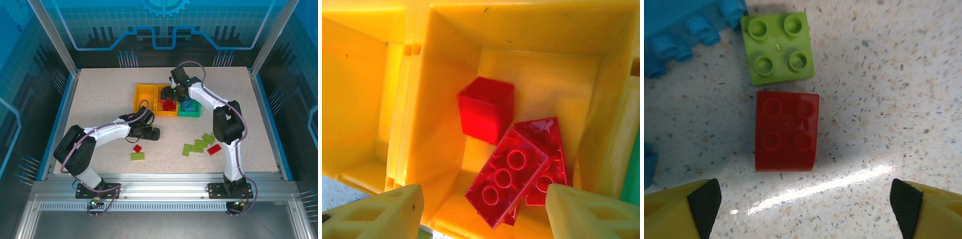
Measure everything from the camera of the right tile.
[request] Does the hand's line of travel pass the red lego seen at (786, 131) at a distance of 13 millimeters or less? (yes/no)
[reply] No.
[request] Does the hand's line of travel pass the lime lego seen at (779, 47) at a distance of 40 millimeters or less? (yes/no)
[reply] No.
